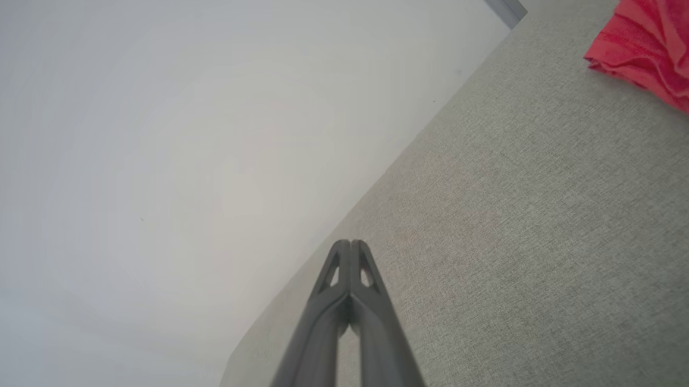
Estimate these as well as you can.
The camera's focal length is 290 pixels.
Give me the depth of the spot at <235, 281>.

72.4cm.

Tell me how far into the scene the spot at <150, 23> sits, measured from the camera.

It's 46.1cm away.

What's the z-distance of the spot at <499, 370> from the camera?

Estimated at 16.2cm.

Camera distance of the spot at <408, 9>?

48.9cm from the camera.

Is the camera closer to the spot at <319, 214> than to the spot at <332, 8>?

No.

